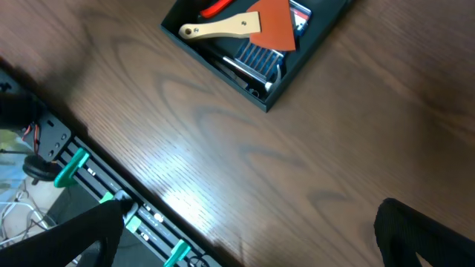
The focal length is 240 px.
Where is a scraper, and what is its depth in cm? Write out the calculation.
Pixel: (263, 25)
Edge pixels: (182, 25), (292, 25)
Span in the image = 292 − 182 = 110 px
True span ≈ 17.2 cm
Distance = focal length × true span ÷ span in the image = 240 × 17.2 ÷ 110 = 37.5 cm
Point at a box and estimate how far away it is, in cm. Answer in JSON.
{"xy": [208, 49], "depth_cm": 39.9}
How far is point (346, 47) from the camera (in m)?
0.39
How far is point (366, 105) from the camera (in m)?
0.39
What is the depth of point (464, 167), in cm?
36.3
